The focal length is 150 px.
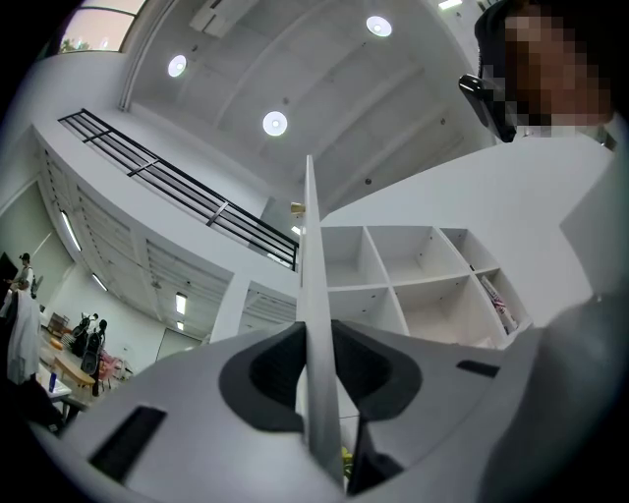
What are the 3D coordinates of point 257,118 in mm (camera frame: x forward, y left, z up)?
(2644, 1362, 3100)

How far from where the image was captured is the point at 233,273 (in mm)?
1614

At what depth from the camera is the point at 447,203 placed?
3.032ft

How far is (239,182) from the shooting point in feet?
10.083

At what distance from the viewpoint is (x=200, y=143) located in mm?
2460

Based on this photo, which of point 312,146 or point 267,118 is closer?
point 267,118

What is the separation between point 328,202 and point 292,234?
157.6 cm

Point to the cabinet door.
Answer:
[313,324]

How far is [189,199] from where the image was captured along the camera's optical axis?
1.787 meters

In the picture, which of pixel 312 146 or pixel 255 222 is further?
pixel 312 146

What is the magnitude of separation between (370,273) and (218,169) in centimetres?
371.7

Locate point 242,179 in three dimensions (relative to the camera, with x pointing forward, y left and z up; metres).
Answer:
(3.205, 1.784, 1.750)

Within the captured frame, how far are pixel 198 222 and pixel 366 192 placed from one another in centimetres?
454.0

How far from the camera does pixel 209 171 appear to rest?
2.473 meters

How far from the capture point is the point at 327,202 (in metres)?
4.699

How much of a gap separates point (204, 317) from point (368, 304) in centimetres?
426.3

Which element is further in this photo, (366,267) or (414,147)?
(414,147)

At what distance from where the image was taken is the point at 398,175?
401.6cm
